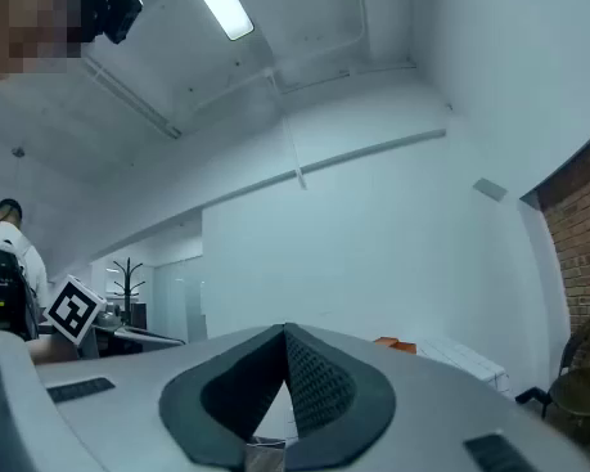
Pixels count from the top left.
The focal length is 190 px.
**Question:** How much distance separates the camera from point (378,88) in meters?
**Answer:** Roughly 1.48m.

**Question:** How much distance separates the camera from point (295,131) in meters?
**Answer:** Roughly 1.64m.

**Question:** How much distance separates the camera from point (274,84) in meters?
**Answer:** Roughly 1.58m.

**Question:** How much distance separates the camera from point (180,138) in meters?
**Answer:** Roughly 2.27m.

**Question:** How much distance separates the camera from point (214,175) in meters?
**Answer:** Roughly 1.84m.

